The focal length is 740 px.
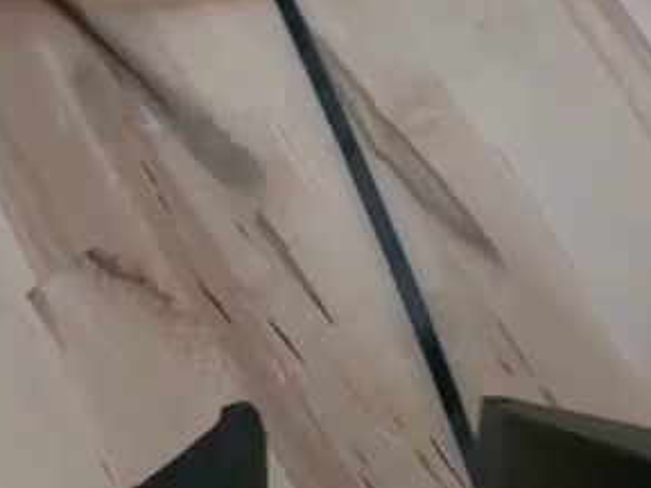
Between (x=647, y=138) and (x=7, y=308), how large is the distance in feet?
0.591

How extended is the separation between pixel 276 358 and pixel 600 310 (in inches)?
3.25

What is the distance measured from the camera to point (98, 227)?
0.685ft

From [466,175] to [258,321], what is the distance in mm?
67

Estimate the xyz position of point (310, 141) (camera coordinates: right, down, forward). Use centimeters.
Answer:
(-0.4, -2.7, 19.8)

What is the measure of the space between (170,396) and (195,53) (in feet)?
0.315

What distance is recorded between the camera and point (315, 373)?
192 mm

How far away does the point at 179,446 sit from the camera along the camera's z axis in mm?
197

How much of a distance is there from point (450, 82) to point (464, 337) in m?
0.066

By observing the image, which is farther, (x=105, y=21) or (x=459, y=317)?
(x=105, y=21)

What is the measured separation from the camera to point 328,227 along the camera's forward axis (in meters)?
0.195

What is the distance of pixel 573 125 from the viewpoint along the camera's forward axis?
0.185 meters

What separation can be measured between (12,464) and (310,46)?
147 mm

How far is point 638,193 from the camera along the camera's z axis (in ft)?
0.591

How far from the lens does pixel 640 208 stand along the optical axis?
180 millimetres

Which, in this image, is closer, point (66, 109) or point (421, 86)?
point (421, 86)

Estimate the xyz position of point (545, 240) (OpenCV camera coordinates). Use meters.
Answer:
(0.054, -0.001, 0.183)

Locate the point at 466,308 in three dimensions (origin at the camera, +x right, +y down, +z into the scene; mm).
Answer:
(36, 17, 186)

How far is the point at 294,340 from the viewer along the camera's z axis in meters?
0.194

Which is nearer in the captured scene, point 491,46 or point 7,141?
point 491,46

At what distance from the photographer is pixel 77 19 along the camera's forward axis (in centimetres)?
21.7
